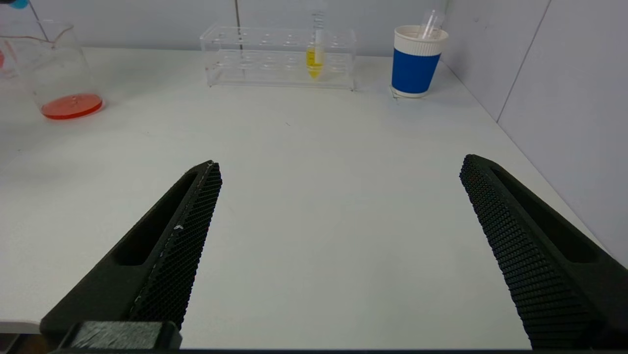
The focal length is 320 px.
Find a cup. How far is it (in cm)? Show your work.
Location: (417, 50)
Edge pixels: (416, 97), (421, 38)
Size in the image = √((421 - 416)² + (97 - 38)²) = 59 px
True size ≈ 8.9 cm
Distance = focal length · true size / size in the image = 320 · 8.9 / 59 = 48.3 cm
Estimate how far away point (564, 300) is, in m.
0.072
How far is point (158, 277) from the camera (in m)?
0.075
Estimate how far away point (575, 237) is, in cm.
8.2
